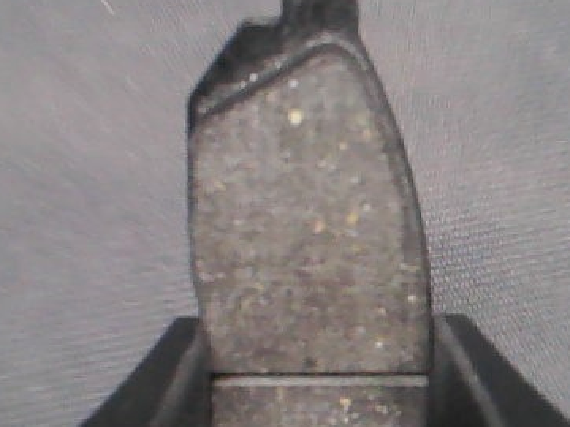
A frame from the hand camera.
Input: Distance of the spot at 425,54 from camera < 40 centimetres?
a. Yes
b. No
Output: a
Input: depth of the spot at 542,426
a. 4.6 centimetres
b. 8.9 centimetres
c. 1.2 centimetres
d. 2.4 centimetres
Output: b
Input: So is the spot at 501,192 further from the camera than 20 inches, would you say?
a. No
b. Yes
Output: a
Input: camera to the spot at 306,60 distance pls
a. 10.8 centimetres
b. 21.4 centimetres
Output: a
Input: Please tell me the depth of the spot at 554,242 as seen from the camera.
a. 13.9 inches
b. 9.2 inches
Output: b
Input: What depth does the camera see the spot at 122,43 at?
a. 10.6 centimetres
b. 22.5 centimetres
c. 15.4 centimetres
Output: b
